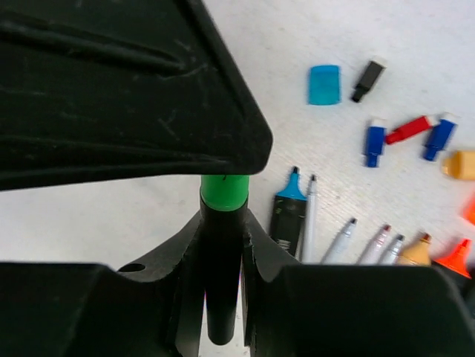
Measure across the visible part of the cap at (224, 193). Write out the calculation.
Physical size ≈ 1.7 cm
Edges: (200, 193), (248, 193)
Apparent size = 248 − 200 = 48 px
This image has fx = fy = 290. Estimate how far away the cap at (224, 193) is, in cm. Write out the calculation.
Distance = focal length × physical size ÷ apparent size = 290 × 1.7 ÷ 48 = 10.3 cm
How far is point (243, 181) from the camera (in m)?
0.101
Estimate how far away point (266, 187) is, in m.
0.259
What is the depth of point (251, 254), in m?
0.088
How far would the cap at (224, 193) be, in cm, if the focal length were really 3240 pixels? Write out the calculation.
Distance = focal length × physical size ÷ apparent size = 3240 × 1.7 ÷ 48 = 114.8 cm
